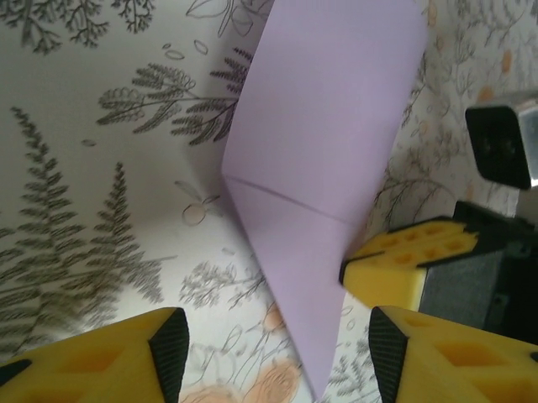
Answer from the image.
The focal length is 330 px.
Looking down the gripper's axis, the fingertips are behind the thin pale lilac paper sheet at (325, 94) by 3.4 in.
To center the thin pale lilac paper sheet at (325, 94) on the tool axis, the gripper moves 0.9 in right and 2.0 in up.
